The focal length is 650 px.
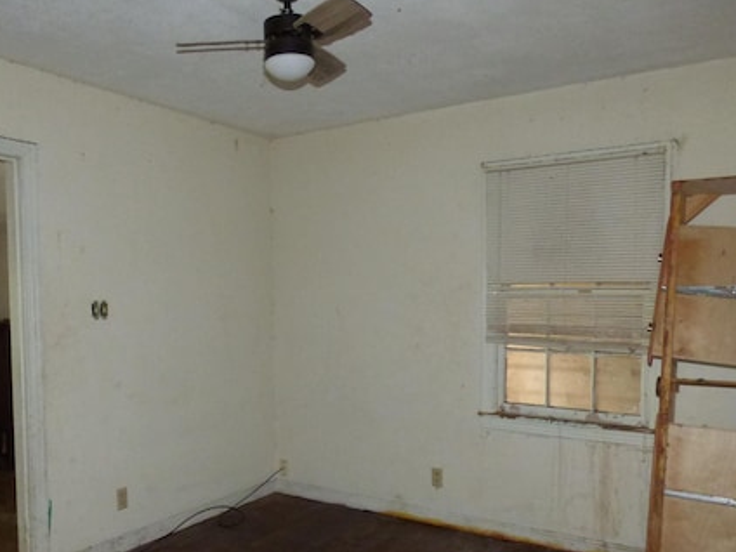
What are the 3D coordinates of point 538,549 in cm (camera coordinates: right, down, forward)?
(96, 154, 364)

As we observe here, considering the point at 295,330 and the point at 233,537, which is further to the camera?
the point at 295,330

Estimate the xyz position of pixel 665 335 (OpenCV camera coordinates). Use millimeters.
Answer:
(1357, 282, 3083)

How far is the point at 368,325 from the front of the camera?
4.32 metres

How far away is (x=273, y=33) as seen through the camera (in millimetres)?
2310

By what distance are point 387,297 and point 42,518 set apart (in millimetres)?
2373

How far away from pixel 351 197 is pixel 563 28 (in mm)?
1809

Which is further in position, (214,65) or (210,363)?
(210,363)

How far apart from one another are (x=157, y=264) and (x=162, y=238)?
0.16m

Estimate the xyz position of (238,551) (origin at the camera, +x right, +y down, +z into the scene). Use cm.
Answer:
(-73, 156, 354)

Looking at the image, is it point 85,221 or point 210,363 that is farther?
point 210,363

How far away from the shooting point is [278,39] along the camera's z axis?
2.29m

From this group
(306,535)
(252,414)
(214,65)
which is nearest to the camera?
(214,65)

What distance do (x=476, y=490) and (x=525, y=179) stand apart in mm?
1858

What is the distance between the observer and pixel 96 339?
3.43m

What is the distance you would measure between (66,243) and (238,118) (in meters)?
1.41

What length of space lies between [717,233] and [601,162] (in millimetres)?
733

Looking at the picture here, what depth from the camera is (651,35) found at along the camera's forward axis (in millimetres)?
3052

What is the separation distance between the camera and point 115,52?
3.01 m

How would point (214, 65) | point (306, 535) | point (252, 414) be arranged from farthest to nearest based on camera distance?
point (252, 414), point (306, 535), point (214, 65)

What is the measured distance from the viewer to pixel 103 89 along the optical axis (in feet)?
11.5

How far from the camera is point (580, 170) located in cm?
370

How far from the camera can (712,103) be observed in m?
3.39
